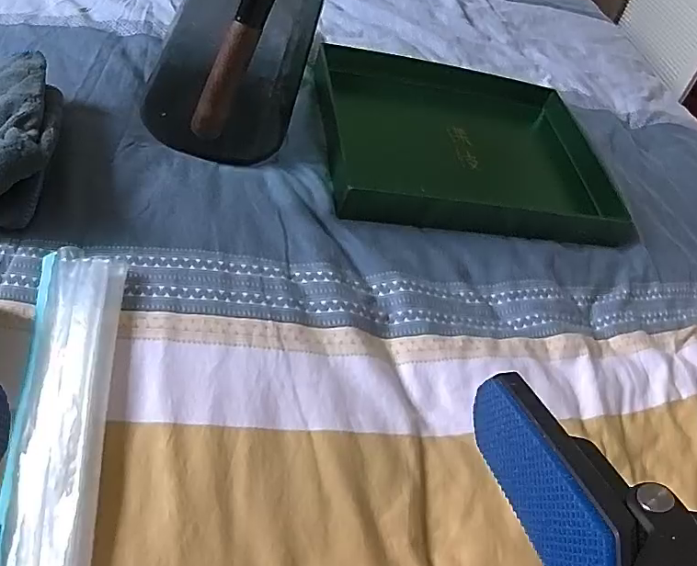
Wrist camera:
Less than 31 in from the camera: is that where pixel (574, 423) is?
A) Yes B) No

A)

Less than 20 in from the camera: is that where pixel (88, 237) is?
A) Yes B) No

A)

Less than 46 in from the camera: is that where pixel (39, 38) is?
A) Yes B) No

A)

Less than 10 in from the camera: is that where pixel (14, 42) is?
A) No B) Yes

A)

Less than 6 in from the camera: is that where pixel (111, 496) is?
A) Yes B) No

B)

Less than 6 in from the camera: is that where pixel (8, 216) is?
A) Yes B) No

B)

